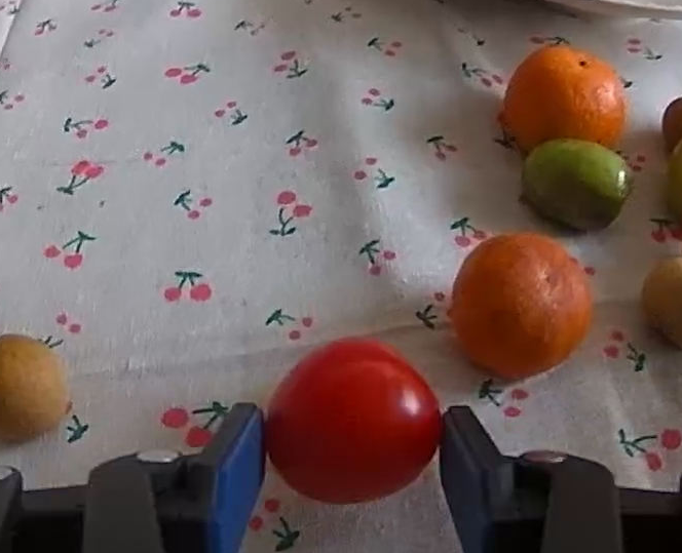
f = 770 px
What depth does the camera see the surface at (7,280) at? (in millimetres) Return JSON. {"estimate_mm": 229}
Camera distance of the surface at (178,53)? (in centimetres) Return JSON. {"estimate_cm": 31.3}
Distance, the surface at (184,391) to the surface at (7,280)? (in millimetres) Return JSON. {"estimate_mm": 75}
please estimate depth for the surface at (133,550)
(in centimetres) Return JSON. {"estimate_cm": 7.8}
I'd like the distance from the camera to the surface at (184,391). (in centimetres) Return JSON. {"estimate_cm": 20.3}
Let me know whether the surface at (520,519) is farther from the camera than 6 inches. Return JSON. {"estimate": false}
